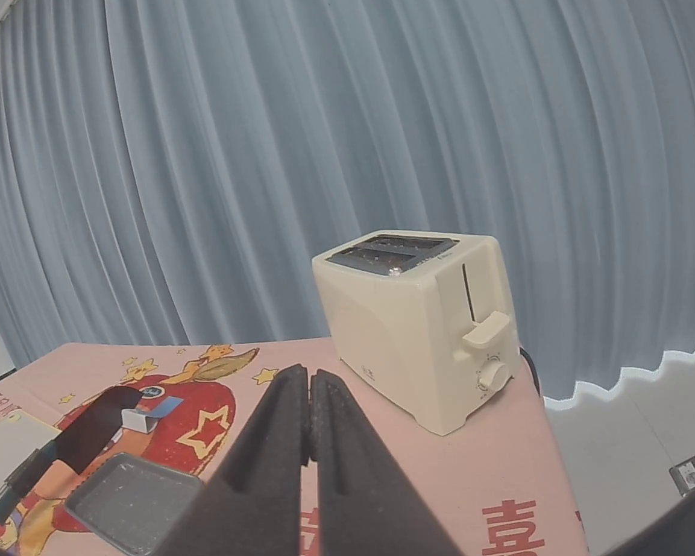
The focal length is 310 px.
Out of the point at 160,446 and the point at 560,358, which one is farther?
the point at 560,358

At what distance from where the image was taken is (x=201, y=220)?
1075 millimetres

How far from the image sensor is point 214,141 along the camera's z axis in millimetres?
927

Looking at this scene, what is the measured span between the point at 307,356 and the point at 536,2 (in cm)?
108.9

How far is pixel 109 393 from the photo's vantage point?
36.5 cm

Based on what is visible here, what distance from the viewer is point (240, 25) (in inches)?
29.85

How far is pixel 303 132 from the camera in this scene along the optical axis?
894 millimetres

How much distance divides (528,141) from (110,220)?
1641 mm

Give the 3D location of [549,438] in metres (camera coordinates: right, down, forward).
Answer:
(0.177, 0.147, 0.245)

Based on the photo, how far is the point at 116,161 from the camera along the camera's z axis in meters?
1.04

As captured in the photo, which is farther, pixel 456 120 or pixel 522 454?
pixel 456 120

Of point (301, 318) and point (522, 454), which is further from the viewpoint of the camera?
point (301, 318)

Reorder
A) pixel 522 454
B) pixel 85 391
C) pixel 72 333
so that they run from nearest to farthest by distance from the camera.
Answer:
1. pixel 522 454
2. pixel 85 391
3. pixel 72 333

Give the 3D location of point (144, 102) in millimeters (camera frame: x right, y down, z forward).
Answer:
(-800, -665, 947)

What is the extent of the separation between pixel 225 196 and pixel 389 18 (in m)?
0.79

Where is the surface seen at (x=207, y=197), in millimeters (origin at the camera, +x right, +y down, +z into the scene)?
(-519, -287, 1063)

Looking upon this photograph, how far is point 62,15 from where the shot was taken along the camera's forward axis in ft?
2.74

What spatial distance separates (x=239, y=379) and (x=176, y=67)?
1.12m

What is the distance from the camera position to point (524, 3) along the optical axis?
24.39 inches

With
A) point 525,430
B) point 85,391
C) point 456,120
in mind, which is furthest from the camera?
point 456,120

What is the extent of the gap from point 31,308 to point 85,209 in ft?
4.41

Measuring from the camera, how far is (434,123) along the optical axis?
0.84 meters

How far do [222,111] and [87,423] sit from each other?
962mm
